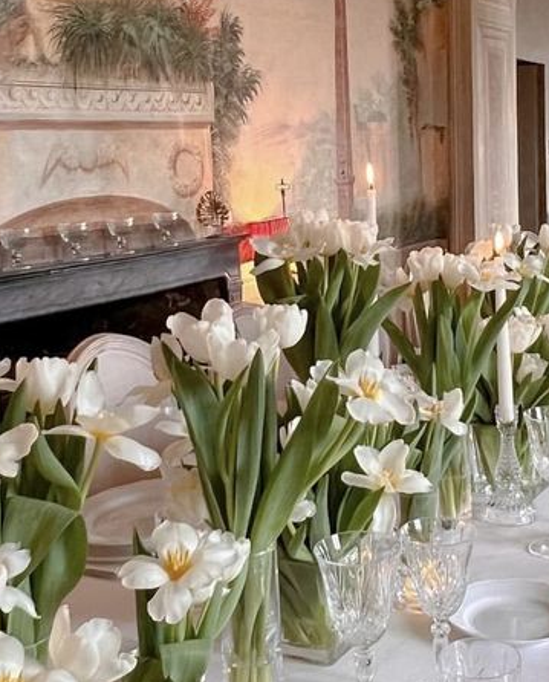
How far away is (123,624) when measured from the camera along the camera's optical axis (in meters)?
1.60

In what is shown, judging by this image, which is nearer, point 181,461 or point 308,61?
point 181,461

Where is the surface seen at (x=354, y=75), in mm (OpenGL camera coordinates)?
(539, 1812, -6926)

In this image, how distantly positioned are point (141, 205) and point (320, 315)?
11.9 ft

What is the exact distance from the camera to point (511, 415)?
1.83 meters

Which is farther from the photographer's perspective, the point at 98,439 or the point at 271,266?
the point at 271,266

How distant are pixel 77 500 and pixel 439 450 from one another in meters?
0.68

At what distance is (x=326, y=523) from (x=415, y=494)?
0.24 meters

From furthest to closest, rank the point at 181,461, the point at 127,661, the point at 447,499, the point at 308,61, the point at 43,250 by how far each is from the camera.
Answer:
1. the point at 308,61
2. the point at 43,250
3. the point at 447,499
4. the point at 181,461
5. the point at 127,661

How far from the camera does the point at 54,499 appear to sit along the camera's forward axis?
1077 millimetres

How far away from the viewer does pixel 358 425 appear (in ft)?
4.15

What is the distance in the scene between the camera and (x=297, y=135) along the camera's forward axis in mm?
6362

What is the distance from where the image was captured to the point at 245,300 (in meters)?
6.18

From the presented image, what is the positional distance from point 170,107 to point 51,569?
179 inches

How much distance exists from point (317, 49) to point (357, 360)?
18.5ft

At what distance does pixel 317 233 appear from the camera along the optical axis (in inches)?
69.3

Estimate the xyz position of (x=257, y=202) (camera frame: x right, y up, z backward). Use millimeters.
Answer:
(-98, 818, -6091)

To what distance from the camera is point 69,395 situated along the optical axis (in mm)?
1087

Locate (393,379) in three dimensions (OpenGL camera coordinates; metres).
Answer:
(0.15, -0.05, -1.26)

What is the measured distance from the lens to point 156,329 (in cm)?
551

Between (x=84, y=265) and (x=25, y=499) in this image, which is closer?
(x=25, y=499)

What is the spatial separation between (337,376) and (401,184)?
21.5 ft

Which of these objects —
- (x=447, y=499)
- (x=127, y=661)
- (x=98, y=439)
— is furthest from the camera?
(x=447, y=499)
